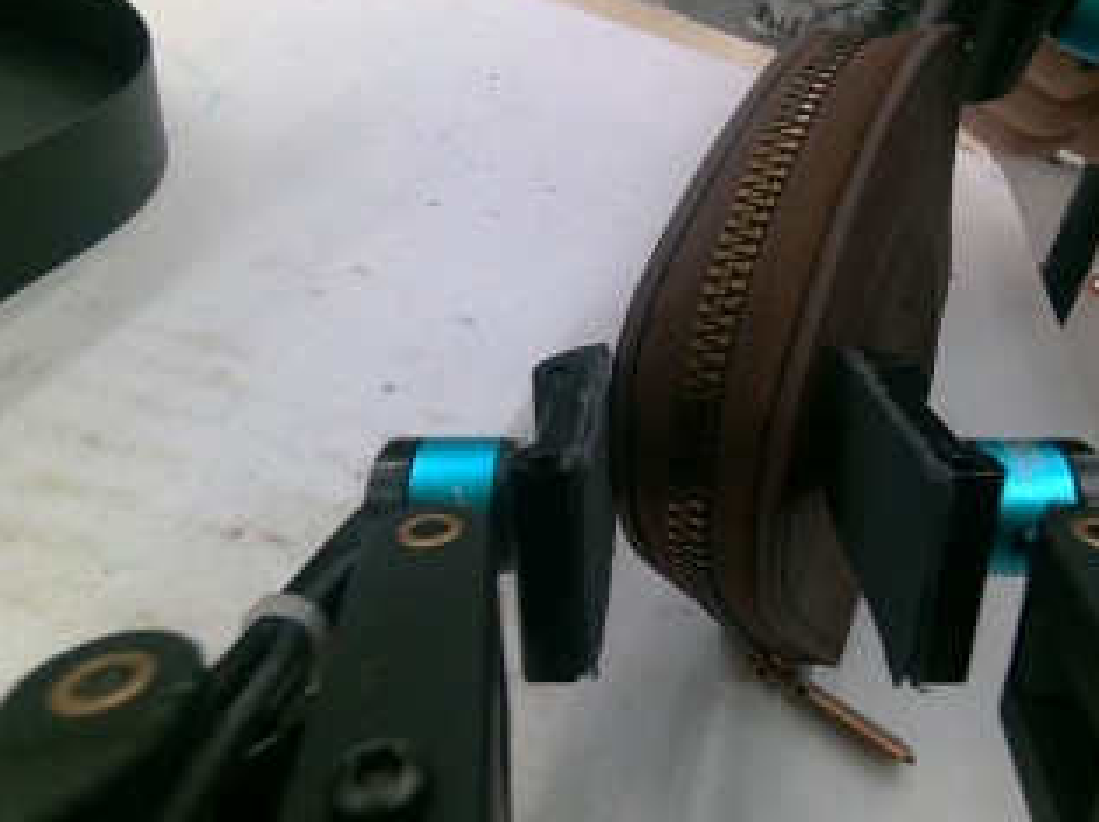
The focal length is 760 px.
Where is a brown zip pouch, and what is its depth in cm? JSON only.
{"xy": [796, 271], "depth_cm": 8.9}
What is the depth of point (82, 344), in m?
0.161
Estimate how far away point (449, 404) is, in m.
0.177
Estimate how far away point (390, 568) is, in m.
0.067
